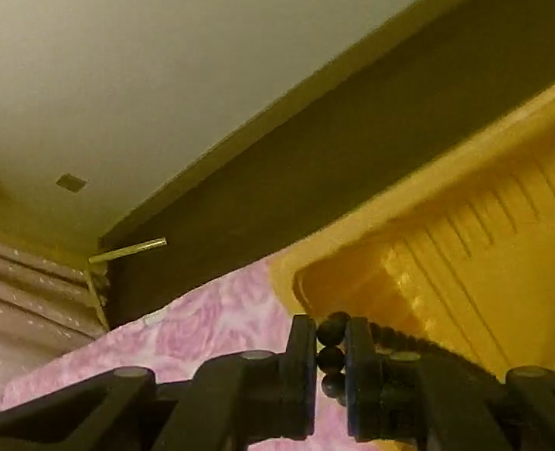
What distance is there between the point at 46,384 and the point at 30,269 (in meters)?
1.070

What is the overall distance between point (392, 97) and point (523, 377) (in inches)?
53.47

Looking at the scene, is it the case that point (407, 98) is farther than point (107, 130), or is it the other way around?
point (107, 130)

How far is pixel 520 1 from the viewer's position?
1.150m

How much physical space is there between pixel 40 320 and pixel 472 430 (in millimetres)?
1984

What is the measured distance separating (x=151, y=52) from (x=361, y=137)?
1.900ft

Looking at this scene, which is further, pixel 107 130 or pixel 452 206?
pixel 107 130

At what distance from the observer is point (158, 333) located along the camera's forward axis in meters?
0.679

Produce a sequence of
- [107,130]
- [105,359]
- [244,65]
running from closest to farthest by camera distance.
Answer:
[105,359], [244,65], [107,130]

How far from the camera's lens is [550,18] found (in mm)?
1075

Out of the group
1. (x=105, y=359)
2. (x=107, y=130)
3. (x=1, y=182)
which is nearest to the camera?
(x=105, y=359)

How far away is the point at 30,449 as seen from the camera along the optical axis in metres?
0.069

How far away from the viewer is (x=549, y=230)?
0.905 feet

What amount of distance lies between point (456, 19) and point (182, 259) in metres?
1.107

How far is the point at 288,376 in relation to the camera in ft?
0.343

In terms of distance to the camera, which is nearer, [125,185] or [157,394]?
[157,394]

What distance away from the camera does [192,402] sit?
0.286 feet

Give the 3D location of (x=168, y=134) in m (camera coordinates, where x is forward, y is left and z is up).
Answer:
(1.707, 0.331, 0.270)

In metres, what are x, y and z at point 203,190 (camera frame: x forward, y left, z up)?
(1.879, 0.243, 0.113)

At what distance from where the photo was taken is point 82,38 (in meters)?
1.352

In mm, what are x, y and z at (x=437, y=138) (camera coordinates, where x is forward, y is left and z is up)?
(1230, -354, 193)

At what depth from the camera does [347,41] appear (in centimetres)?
139.5

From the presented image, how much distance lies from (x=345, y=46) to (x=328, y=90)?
162mm
